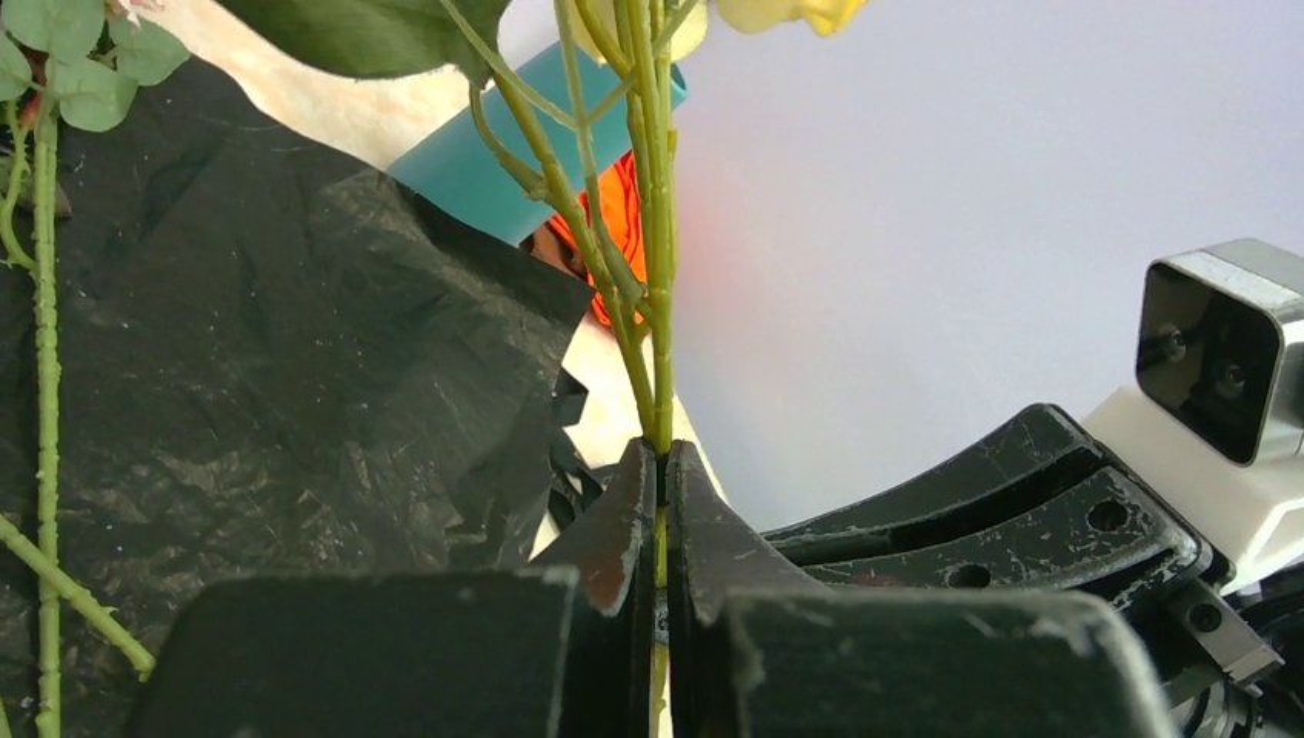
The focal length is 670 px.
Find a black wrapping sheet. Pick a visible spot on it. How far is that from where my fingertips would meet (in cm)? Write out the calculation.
Where the fingertips would meet: pixel (663, 455), depth: about 14.9 cm
Black wrapping sheet: pixel (314, 339), depth: about 35.7 cm
Ahead = object depth - fingertip depth = 35.7 - 14.9 = 20.8 cm
Right of the fingertips: about -18.8 cm
Down from the fingertips: about -3.6 cm
Straight-line distance = sqrt(ahead^2 + right^2 + down^2) = sqrt(20.8^2 + (-18.8)^2 + (-3.6)^2) = 28.3 cm
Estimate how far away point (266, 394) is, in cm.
32.0
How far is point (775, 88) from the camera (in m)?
0.786
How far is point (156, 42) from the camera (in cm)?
33.4
